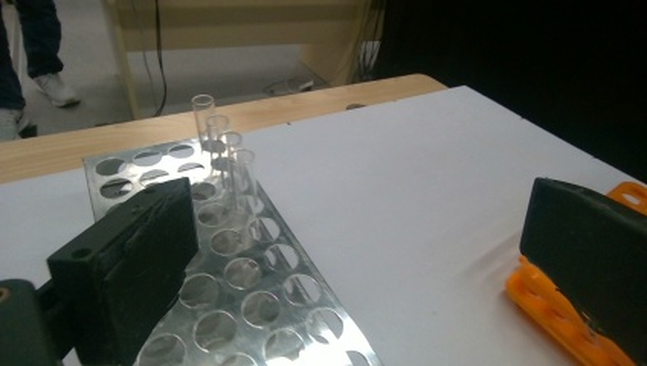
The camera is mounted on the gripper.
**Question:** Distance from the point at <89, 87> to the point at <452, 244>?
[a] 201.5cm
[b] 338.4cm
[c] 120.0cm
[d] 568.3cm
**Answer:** [a]

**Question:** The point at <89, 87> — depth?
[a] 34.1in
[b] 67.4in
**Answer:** [b]

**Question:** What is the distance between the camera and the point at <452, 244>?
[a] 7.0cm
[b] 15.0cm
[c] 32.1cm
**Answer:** [c]

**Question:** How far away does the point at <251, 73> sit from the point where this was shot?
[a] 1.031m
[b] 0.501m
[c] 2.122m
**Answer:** [c]

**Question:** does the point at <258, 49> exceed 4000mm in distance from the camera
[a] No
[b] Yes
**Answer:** [a]

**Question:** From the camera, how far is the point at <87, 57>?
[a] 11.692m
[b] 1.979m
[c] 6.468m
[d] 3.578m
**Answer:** [b]

